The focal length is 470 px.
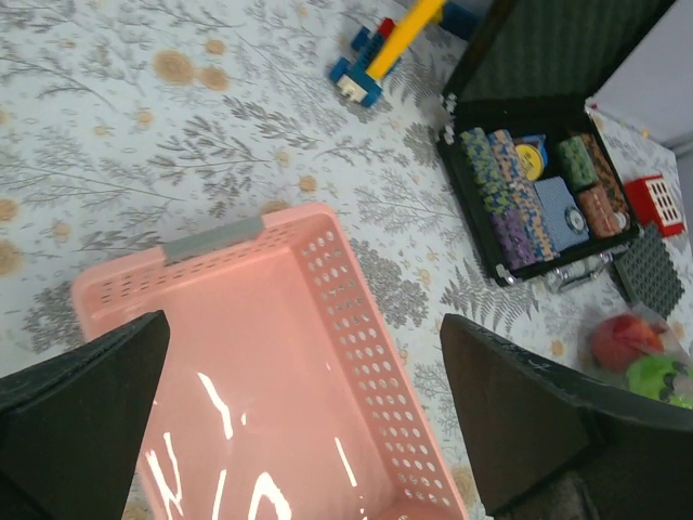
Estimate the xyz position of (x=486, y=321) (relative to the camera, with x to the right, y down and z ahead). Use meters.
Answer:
(0.162, 0.072, 0.556)

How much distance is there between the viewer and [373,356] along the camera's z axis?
403 mm

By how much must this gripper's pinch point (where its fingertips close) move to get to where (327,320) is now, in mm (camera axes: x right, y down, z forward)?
(-5, 37, 293)

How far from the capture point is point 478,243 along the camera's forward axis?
56.9cm

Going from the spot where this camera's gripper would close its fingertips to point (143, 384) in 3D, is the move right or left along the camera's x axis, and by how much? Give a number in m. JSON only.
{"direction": "left", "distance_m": 0.042}

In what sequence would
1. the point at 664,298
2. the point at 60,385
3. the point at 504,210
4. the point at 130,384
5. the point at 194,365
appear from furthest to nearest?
the point at 664,298, the point at 504,210, the point at 194,365, the point at 130,384, the point at 60,385

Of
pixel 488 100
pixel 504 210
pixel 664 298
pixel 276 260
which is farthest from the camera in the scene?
pixel 664 298

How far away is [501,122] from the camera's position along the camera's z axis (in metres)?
0.613

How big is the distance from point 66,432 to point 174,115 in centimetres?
40.7

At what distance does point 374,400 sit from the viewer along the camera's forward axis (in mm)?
420

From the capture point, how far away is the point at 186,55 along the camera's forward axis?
460mm

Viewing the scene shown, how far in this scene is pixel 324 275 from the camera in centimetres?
42.3

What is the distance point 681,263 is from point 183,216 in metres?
0.798

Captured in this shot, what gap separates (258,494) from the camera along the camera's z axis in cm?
37.5

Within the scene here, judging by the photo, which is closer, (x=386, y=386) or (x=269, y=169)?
(x=386, y=386)

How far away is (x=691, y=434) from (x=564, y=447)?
28 millimetres

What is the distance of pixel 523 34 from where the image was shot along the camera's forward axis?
0.525 m

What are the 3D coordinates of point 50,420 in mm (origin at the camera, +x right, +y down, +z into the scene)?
(-53, 29, 78)

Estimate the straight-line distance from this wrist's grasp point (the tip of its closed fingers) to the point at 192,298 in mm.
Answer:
272

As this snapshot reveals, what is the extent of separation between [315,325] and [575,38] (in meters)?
0.475

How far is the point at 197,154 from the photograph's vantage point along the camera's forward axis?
436 millimetres

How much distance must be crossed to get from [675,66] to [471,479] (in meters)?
0.693

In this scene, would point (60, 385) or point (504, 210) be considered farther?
point (504, 210)

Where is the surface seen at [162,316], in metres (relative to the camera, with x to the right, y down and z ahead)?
(-0.058, 0.018, 0.142)

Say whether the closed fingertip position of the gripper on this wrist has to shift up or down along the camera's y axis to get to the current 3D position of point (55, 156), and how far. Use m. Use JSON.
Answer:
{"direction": "up", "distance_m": 0.108}

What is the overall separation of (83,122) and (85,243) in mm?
111

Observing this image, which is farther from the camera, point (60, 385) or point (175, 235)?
point (175, 235)
